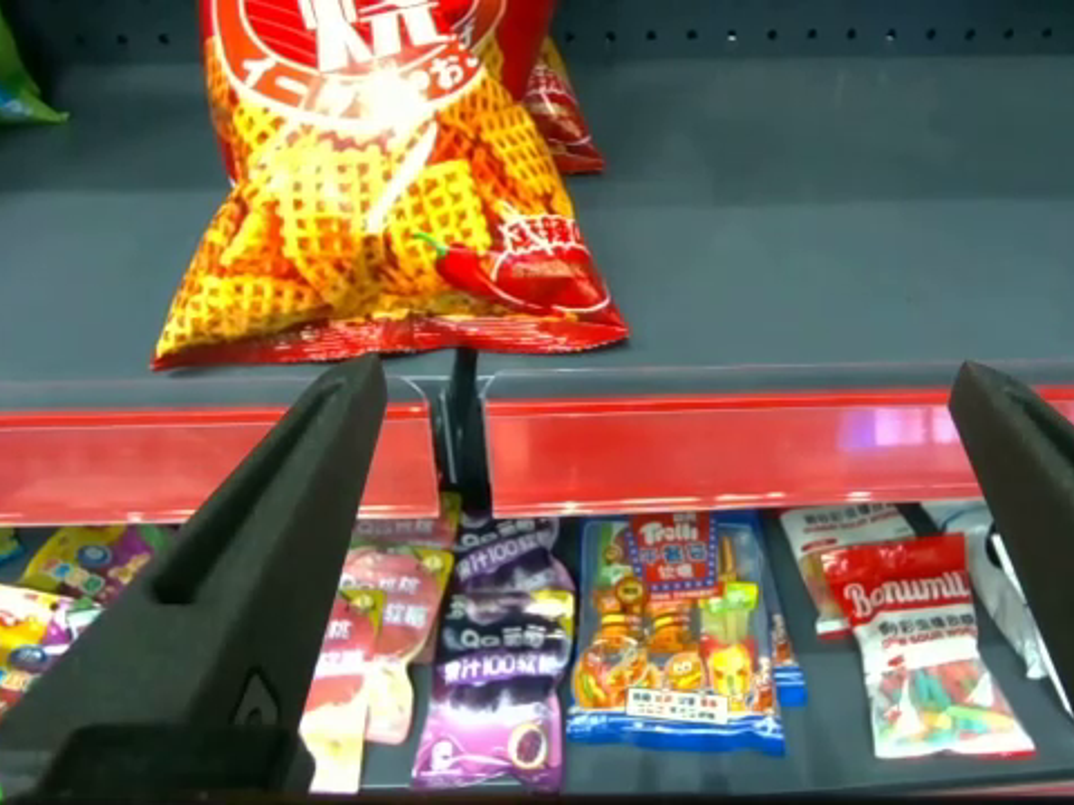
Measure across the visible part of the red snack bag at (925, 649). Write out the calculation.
True span ≈ 13.8 cm
Opposite edges: (896, 545), (954, 749)
Apparent span = √((954 - 896)² + (749 - 545)²) = 212 px
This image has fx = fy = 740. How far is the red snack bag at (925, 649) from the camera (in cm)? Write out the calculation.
Depth = focal length × true span / apparent span = 740 × 13.8 / 212 = 48.2 cm
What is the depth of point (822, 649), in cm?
52.5
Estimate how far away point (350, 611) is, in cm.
51.2
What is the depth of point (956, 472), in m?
0.224
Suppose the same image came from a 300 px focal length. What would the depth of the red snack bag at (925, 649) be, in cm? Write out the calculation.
Depth = focal length × true span / apparent span = 300 × 13.8 / 212 = 19.5 cm
